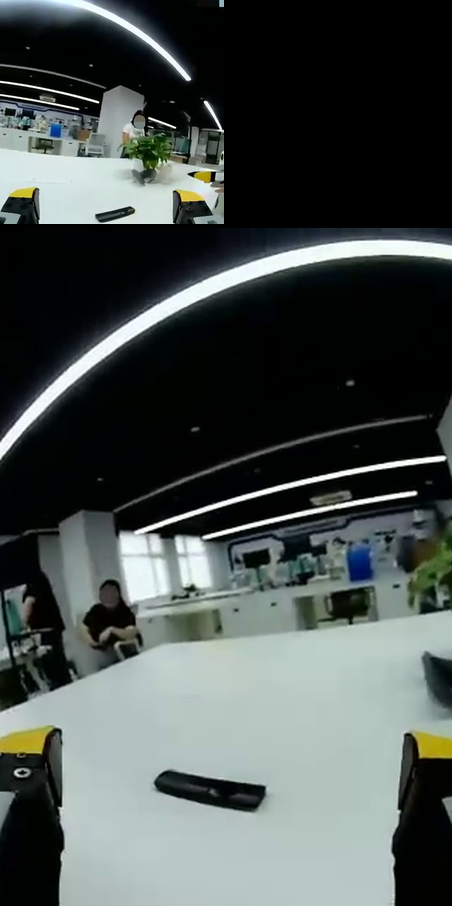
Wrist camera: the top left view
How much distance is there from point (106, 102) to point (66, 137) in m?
1.596

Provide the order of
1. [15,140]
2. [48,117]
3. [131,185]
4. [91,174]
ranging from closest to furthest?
1. [131,185]
2. [91,174]
3. [15,140]
4. [48,117]

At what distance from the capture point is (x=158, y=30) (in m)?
1.427

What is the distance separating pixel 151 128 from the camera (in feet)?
14.670

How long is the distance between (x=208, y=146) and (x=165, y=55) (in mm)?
4894

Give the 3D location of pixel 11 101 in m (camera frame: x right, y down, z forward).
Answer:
(-4.106, -0.599, 3.834)

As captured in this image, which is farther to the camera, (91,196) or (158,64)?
(158,64)

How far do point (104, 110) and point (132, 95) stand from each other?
3.182 feet

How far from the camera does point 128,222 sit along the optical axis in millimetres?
271

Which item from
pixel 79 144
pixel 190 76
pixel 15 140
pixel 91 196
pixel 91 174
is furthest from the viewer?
pixel 79 144

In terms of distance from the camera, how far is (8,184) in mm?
304

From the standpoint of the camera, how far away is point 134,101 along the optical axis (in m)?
3.493

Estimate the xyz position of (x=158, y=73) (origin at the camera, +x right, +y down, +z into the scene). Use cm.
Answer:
(106.6, -89.9, 259.8)

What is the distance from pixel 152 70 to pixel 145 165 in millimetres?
2330

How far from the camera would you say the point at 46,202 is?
293mm

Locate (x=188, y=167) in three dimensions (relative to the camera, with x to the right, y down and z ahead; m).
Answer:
(0.947, 0.630, 1.178)

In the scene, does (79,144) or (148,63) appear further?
(79,144)

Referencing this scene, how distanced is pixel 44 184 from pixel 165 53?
2131 millimetres

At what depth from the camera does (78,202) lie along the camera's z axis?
0.354 m

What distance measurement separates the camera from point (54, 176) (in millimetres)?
542

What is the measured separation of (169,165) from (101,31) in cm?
200.5

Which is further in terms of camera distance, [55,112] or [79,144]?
[55,112]

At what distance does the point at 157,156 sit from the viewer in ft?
2.374
